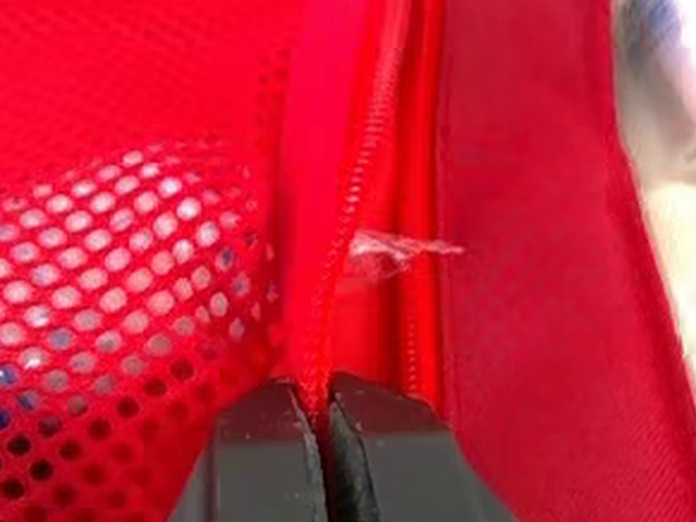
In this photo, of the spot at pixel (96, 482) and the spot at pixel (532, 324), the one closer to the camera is the spot at pixel (96, 482).
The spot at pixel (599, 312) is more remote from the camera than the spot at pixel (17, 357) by 3.5 centimeters.
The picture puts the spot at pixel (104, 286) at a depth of 10.9 centimeters.
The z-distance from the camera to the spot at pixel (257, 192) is 12.1 centimeters.
